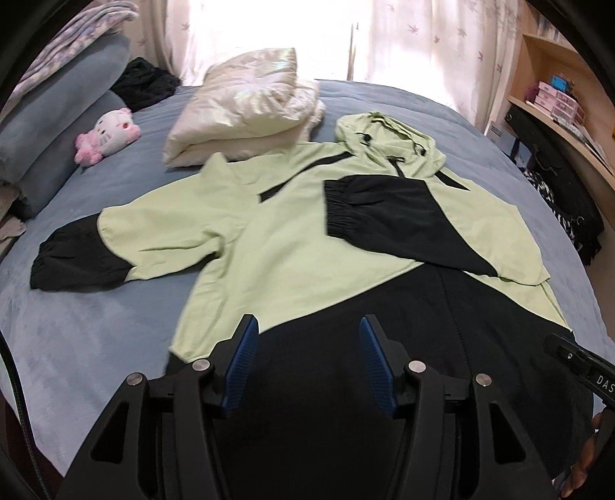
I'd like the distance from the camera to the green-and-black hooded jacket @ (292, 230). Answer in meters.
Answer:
The range from the camera to the green-and-black hooded jacket @ (292, 230) is 0.27 m.
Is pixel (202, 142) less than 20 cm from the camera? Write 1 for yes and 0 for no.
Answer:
0
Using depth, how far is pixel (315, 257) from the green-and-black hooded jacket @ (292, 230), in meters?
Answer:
The distance of pixel (315, 257) from the green-and-black hooded jacket @ (292, 230) is about 0.04 m.
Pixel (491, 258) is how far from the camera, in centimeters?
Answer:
Pixel (491, 258) has a depth from the camera of 27 cm.
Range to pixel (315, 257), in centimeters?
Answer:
Along the camera's viewing axis, pixel (315, 257) is 25 cm out.
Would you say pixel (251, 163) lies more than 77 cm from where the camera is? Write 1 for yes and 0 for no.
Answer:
0
